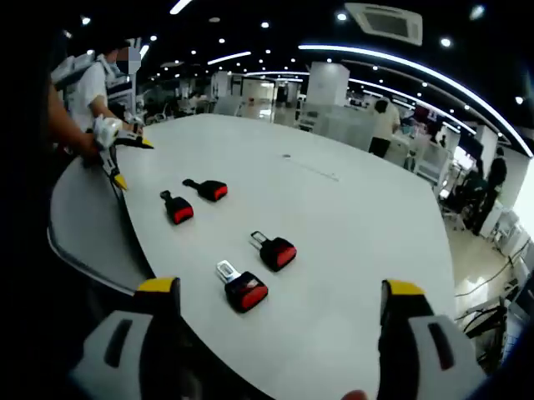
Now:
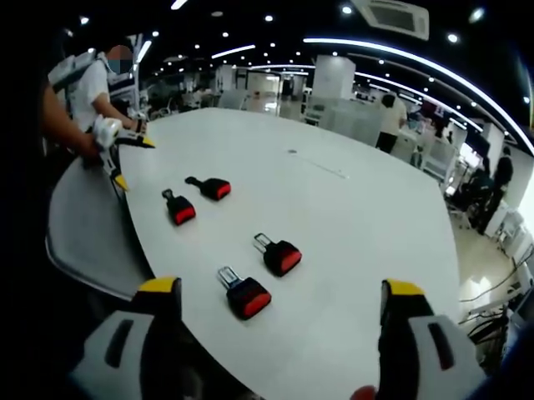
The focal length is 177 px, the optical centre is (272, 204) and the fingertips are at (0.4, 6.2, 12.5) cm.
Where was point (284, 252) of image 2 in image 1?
[279, 248]
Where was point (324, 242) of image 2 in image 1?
[319, 241]
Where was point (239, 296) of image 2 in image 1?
[237, 289]
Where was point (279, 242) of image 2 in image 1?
[275, 238]
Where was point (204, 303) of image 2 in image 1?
[203, 298]
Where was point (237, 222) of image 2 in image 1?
[233, 221]
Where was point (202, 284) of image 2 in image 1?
[200, 280]
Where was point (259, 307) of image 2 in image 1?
[256, 300]
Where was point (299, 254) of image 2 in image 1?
[294, 250]
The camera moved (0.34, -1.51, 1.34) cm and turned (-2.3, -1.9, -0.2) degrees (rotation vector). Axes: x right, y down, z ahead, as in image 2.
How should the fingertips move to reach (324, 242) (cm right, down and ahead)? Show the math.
In image 1: (319, 241)
Lens distortion: small
Without the rotation = (319, 241) rotated by (2.3, 1.9, 0.2) degrees = (325, 234)
Disparity in y = 234 - 242 = -8 px, too small to triangulate
Estimated depth: about 32.8 cm
Right of the camera: about 10.1 cm
Down from the camera: about 7.5 cm
Offset = (right, down, depth) - fingertips = (10.1, 7.5, 32.8) - (0.4, 6.2, 12.5) = (9.7, 1.3, 20.3) cm
Between the fingers? no
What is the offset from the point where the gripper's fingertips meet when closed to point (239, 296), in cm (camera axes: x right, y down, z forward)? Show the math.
In image 1: (237, 289)
Lens distortion: too large to triangulate
Estimated depth: about 20.7 cm
Right of the camera: about -4.4 cm
Down from the camera: about 12.1 cm
Offset = (right, down, depth) - fingertips = (-4.4, 12.1, 20.7) - (0.4, 6.2, 12.5) = (-4.8, 5.9, 8.2) cm
Between the fingers? no
